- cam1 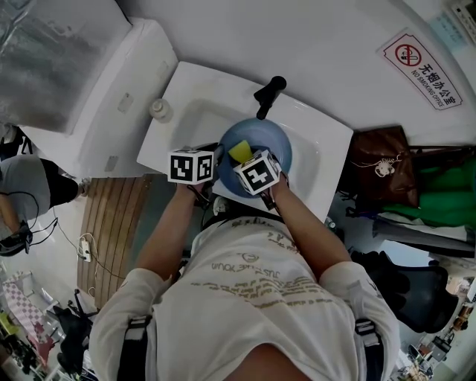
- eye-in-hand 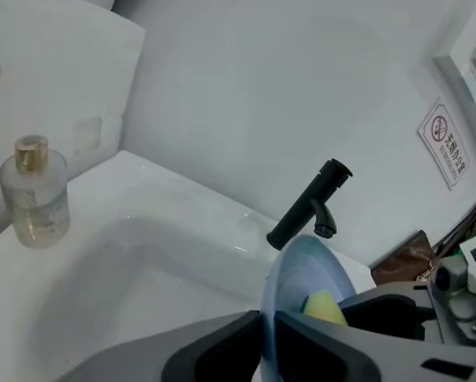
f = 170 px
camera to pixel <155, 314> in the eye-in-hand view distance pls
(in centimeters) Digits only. 21.3
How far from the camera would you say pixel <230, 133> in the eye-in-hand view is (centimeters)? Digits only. 33.7
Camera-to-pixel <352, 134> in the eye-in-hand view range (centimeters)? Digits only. 30.4
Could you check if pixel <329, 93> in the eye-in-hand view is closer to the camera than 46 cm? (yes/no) yes
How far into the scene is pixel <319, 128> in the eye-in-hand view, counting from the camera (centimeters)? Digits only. 31.2
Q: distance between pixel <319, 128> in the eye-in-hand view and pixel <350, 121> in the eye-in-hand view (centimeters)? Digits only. 6.9
